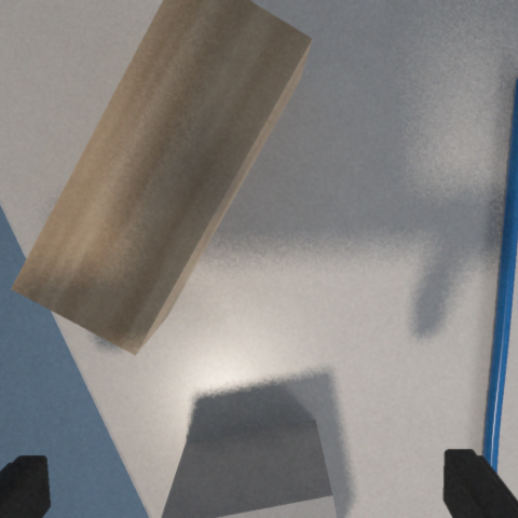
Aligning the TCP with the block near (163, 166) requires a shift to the left.
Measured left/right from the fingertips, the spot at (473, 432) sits 8.1 cm to the right.
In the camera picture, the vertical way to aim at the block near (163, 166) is up.
